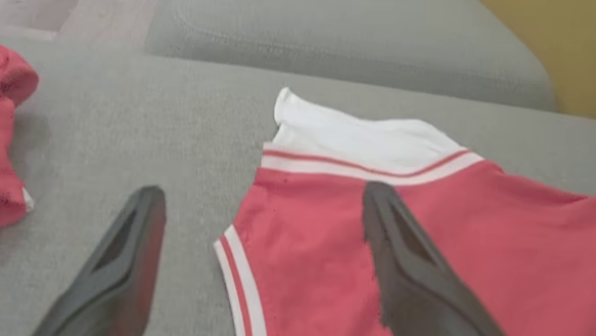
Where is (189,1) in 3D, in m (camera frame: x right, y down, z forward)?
(-0.141, -0.217, 0.639)

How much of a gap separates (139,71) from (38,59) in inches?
3.14

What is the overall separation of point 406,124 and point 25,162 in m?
0.26

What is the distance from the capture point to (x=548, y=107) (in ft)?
2.36

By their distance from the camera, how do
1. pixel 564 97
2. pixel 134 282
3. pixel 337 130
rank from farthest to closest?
pixel 564 97, pixel 337 130, pixel 134 282

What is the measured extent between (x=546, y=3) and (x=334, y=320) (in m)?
0.76

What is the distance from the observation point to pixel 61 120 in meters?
0.32

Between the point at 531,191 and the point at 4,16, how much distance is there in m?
1.30

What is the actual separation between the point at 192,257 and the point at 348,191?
102 millimetres

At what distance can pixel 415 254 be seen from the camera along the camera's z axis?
86mm

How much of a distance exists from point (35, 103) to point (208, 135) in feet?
0.40

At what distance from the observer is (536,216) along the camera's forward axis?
0.33 meters

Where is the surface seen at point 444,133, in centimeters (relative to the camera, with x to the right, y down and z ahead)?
(10.8, -2.6, 37.8)

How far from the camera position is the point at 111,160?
0.30 m

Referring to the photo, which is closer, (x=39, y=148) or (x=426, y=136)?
(x=39, y=148)

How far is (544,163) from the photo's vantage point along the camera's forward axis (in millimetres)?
408

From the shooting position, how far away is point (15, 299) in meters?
0.22

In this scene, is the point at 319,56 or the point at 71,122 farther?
the point at 319,56

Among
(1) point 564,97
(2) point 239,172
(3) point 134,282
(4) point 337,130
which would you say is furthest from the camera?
(1) point 564,97

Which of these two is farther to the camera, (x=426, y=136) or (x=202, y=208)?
(x=426, y=136)

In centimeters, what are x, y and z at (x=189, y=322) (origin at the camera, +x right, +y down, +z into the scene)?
(-5.0, 7.1, 22.7)

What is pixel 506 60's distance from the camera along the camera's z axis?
0.70m

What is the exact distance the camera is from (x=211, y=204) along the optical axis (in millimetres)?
288
